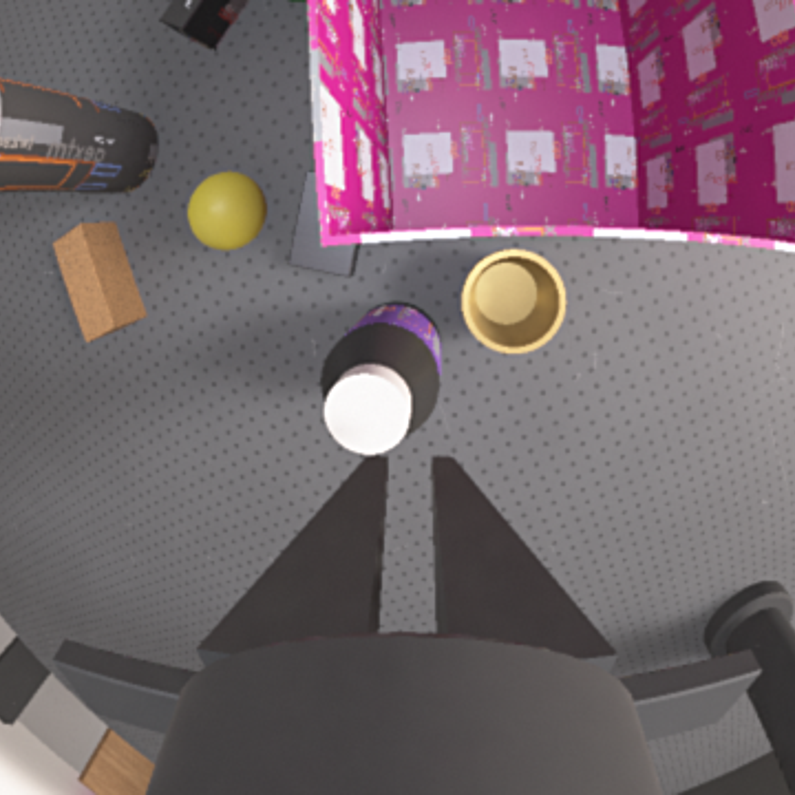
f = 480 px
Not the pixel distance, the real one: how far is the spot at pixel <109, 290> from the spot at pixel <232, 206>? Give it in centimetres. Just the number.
10.0
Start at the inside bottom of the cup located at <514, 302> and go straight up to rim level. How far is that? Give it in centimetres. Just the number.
3.3
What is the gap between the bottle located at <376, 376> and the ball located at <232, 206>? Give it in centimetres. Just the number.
7.2
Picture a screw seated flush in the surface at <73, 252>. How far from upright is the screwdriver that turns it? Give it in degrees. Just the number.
1
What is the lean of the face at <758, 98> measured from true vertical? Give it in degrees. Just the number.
0
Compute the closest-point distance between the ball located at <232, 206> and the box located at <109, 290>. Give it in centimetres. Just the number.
6.7
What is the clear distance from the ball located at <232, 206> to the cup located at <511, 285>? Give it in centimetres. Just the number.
10.9
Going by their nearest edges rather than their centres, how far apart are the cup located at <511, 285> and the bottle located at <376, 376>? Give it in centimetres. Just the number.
1.7
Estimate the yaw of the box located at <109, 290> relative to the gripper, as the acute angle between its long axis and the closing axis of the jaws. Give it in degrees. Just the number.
71
